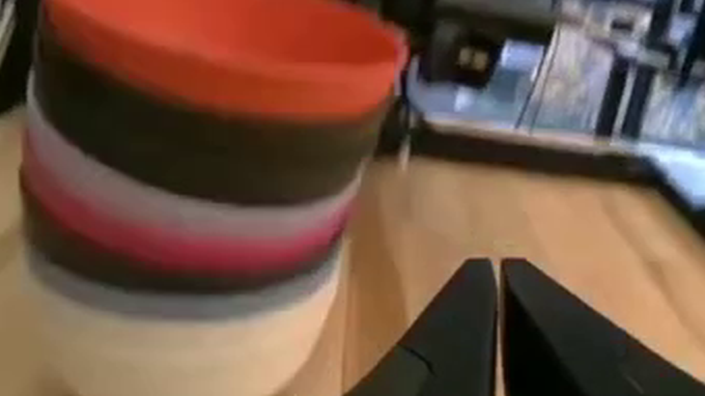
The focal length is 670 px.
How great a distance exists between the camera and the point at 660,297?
0.54 metres

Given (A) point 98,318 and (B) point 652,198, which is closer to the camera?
(A) point 98,318

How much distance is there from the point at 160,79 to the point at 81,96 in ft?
0.11

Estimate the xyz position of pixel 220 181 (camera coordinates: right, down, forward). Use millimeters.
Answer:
(-47, -6, 255)

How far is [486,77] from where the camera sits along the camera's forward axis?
0.58m

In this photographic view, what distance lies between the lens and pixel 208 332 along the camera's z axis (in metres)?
0.29

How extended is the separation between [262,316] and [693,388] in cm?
25.0

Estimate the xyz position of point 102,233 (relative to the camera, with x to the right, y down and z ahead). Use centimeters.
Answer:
(-9.4, 1.3, 27.0)

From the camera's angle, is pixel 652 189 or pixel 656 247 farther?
pixel 652 189

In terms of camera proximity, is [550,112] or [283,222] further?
[550,112]

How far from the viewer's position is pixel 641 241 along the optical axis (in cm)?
63.8

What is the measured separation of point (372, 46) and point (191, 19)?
0.09m

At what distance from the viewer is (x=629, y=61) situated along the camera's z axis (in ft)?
7.63

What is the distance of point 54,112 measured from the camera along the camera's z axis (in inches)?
10.24

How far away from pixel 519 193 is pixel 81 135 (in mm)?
535

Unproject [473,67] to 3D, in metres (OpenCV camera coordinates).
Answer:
(0.107, -0.114, 0.574)

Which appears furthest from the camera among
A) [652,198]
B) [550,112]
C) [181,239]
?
[550,112]

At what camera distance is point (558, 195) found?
72.8cm

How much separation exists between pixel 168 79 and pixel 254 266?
0.284ft

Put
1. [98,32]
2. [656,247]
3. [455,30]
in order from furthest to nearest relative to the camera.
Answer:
1. [656,247]
2. [455,30]
3. [98,32]

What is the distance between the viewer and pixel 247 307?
29.3cm

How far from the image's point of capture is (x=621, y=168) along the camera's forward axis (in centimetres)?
79.4

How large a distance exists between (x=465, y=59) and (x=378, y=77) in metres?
0.33
